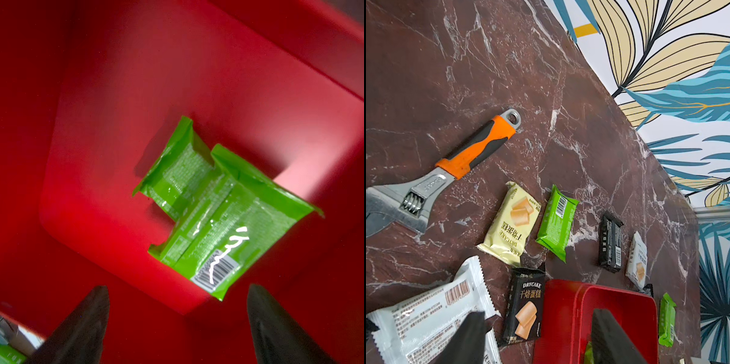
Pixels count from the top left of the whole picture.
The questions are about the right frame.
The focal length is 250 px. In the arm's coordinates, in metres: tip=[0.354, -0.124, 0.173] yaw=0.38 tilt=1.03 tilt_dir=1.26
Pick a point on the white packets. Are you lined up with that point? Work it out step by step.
White packets: at (427, 316)
Going straight down, the gripper lands at: (392, 283)
Offset right in the picture ≈ 0.023 m
Offset up in the picture ≈ -0.023 m
Picture right, in the arm's axes = (cos(yaw), sin(yaw)) = (cos(0.38), sin(0.38)) = (0.929, 0.371)
Picture up, in the arm's axes = (-sin(yaw), cos(yaw)) = (-0.371, 0.929)
Move = offset right * picture right + offset up * picture up = 0.023 * (0.929, 0.371) + (-0.023) * (-0.371, 0.929) = (0.030, -0.013) m
Target = tip + move = (0.354, -0.124) + (0.030, -0.013) = (0.384, -0.137) m
Length of the move = sqrt(0.030^2 + (-0.013)^2) = 0.033 m
Lined up (within 0.02 m)? 0.033 >= 0.02, so no
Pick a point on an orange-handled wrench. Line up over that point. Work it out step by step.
Orange-handled wrench: at (427, 189)
Going straight down, the gripper lands at: (392, 283)
Offset right in the picture ≈ 0.015 m
Offset up in the picture ≈ 0.070 m
Picture right, in the arm's axes = (cos(yaw), sin(yaw)) = (cos(0.38), sin(0.38)) = (0.929, 0.371)
Picture up, in the arm's axes = (-sin(yaw), cos(yaw)) = (-0.371, 0.929)
Move = offset right * picture right + offset up * picture up = 0.015 * (0.929, 0.371) + 0.070 * (-0.371, 0.929) = (-0.012, 0.071) m
Target = tip + move = (0.354, -0.124) + (-0.012, 0.071) = (0.342, -0.053) m
Length of the move = sqrt((-0.012)^2 + 0.071^2) = 0.072 m
Lined up before the move (within 0.02 m)? 0.072 >= 0.02, so no
